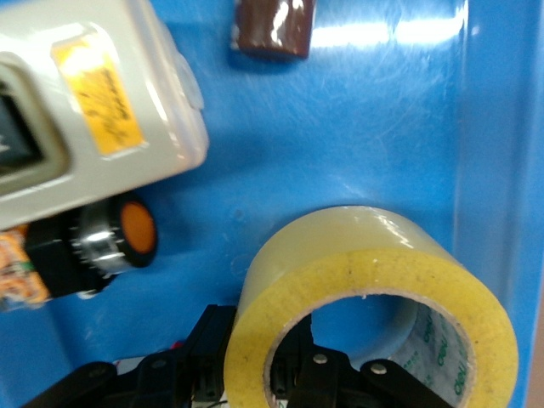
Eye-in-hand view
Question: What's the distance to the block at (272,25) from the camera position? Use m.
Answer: 0.111 m

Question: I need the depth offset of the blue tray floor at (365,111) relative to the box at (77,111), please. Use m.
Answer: 0.051 m

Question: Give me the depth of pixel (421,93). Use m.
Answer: 0.143 m

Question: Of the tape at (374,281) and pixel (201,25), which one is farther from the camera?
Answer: pixel (201,25)

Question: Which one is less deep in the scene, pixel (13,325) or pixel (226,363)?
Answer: pixel (226,363)

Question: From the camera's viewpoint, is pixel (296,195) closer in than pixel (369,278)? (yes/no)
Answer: no

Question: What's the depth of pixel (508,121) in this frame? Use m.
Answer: 0.131 m

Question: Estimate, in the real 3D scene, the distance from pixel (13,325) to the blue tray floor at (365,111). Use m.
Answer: 0.190 m

